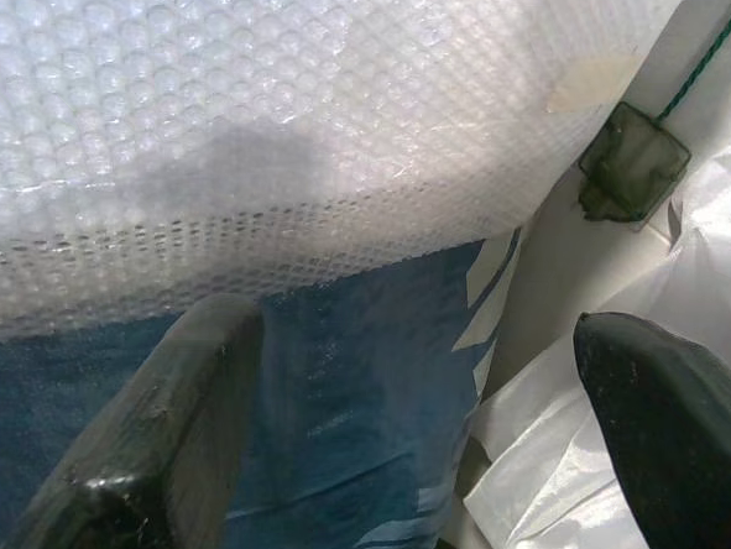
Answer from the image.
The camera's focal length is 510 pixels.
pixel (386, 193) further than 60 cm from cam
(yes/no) no
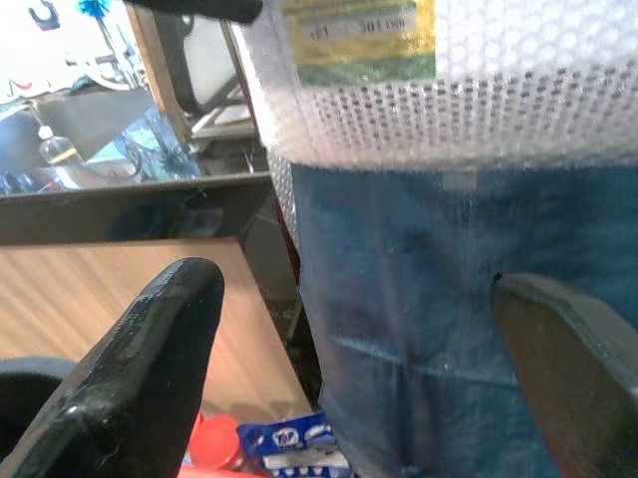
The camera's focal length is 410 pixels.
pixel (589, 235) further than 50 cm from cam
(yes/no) no
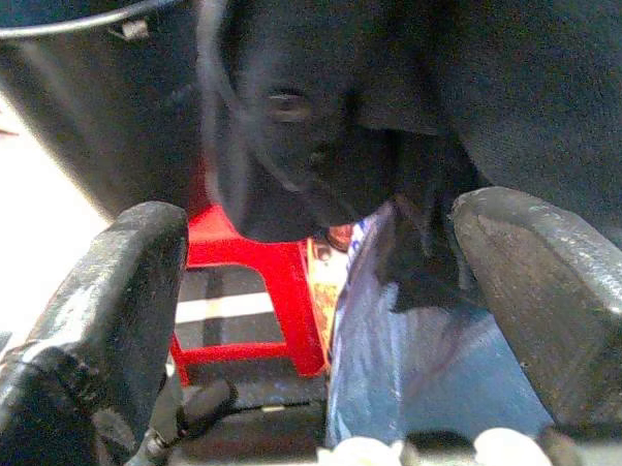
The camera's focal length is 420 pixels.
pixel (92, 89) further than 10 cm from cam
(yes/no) yes
